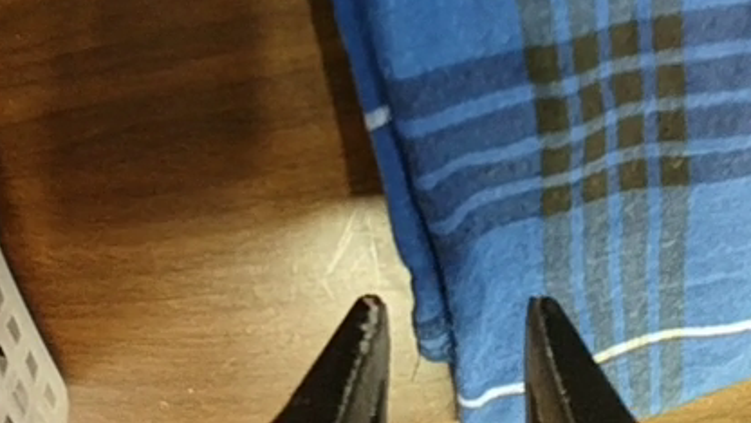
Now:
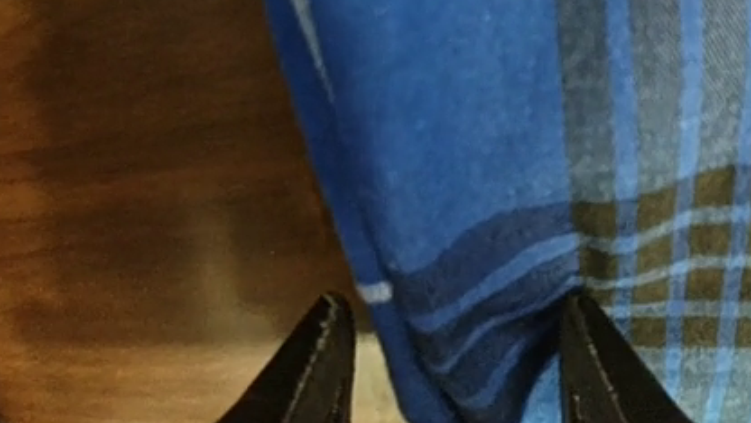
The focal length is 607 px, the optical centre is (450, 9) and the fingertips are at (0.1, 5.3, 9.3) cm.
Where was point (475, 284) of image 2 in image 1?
[451, 106]
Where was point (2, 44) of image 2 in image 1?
out of view
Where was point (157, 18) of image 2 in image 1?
out of view
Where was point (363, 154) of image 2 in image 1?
out of view
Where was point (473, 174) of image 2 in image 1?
[451, 21]
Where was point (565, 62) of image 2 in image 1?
out of view
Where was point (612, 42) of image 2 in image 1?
out of view
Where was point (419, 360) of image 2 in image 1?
[408, 181]
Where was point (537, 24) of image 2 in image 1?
out of view
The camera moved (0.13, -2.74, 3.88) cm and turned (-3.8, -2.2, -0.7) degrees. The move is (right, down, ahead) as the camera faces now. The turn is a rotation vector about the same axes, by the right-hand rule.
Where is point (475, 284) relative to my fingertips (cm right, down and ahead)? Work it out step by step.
In image 1: (451, 106)
Lens distortion: too large to triangulate
Depth by eye ~ 8.4 cm
Right of the camera ~ 0.4 cm
Down from the camera ~ 4.1 cm
Offset = (right, down, depth) - fingertips = (0.4, 4.1, 8.4) - (0.1, 5.3, 9.3) = (0.3, -1.2, -0.9) cm
Between the fingers? maybe
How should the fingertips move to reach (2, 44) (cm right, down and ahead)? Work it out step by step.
In image 1: out of view, so can't triangulate
Depth by eye ~ 9.1 cm
Right of the camera ~ -8.2 cm
Down from the camera ~ 0.6 cm
Offset = (right, down, depth) - fingertips = (-8.2, 0.6, 9.1) - (0.1, 5.3, 9.3) = (-8.3, -4.7, -0.2) cm
Between the fingers? no
